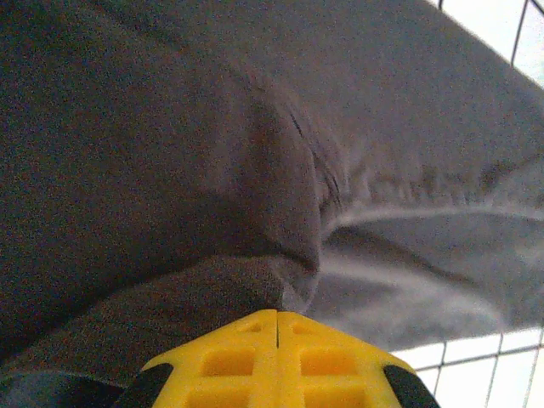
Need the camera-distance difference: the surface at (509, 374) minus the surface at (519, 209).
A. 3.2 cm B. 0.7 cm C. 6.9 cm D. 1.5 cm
C

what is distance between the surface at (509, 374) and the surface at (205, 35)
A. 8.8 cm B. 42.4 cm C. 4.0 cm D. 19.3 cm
B

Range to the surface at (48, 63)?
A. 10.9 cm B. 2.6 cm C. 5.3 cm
A

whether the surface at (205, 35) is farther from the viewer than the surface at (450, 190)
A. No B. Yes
A

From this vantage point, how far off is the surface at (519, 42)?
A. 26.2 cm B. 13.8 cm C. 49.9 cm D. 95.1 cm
A

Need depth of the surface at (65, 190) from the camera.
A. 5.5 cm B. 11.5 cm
B

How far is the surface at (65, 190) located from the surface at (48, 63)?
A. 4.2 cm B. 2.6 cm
A

